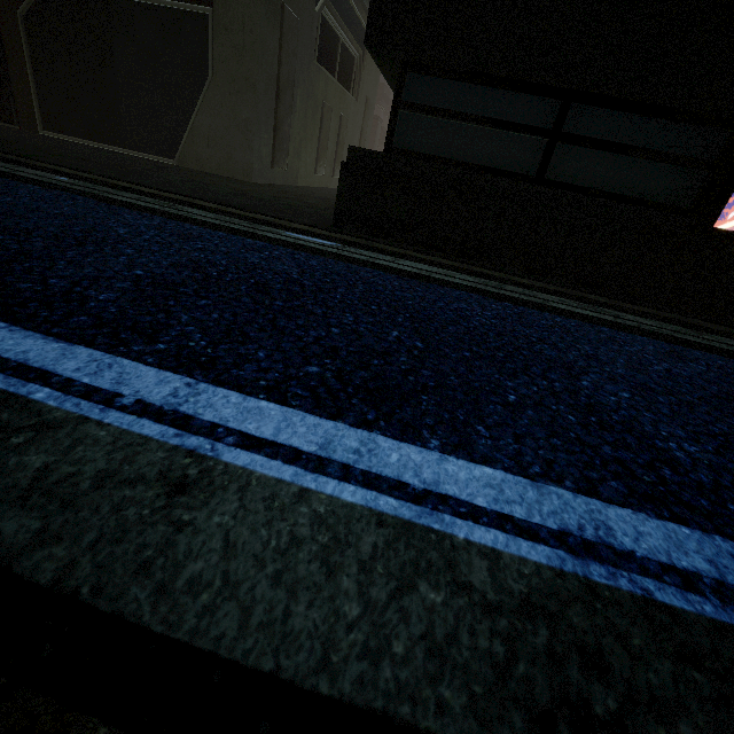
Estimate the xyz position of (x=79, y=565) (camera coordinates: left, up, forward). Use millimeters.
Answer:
(568, -393, 725)

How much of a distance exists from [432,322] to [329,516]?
1.71 m

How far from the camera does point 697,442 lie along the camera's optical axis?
5.37 ft

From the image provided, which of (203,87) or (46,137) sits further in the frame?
(46,137)

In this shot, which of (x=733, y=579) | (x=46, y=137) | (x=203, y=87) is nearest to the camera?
(x=733, y=579)

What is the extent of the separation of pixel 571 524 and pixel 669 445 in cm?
88

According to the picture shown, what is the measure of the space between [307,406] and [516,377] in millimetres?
1133

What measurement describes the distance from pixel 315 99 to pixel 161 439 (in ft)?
45.1

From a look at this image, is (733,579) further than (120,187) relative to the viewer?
No

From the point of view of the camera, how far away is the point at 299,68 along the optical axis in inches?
399

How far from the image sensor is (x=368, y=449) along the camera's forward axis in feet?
3.81

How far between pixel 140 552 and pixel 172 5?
11.8 m

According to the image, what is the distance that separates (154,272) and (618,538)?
2.54 metres

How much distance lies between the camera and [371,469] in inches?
42.5

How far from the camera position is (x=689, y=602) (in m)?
0.89

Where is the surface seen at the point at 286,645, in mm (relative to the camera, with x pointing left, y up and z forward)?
(149, -511, 675)

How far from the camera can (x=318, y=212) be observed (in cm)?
625

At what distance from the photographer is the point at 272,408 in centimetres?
125

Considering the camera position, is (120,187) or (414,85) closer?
(414,85)

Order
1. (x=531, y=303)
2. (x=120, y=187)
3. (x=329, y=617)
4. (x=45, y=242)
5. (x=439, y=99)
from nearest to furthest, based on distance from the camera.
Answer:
(x=329, y=617), (x=45, y=242), (x=531, y=303), (x=439, y=99), (x=120, y=187)

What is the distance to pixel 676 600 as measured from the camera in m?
0.89

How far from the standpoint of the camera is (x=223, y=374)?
1375mm

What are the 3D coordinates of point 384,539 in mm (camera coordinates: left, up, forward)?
(-43, -414, 879)
